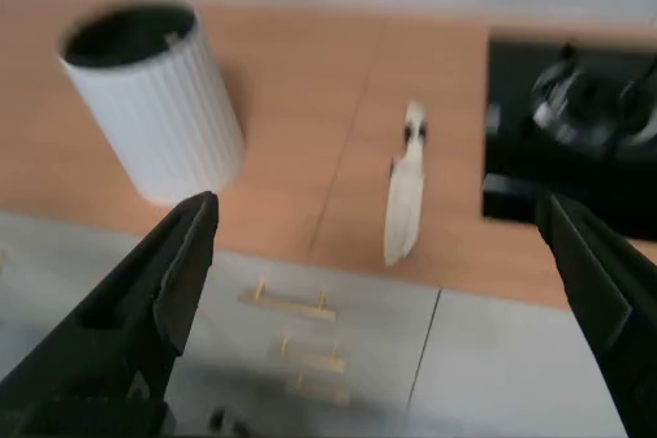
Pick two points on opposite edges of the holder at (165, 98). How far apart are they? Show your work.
Actual size ≈ 13.8 cm
Opposite edges: (101, 126), (220, 75)
Size in pixels = √((220 − 101)² + (126 − 75)²) = 129 px
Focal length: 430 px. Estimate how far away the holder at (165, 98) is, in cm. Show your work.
Depth = focal length × actual size / size in pixels = 430 × 13.8 / 129 = 46.0 cm
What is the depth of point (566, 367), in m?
0.620
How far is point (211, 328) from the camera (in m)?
0.864
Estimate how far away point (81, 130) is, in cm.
65.8
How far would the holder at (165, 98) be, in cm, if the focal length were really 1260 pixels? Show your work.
Depth = focal length × actual size / size in pixels = 1260 × 13.8 / 129 = 134.8 cm
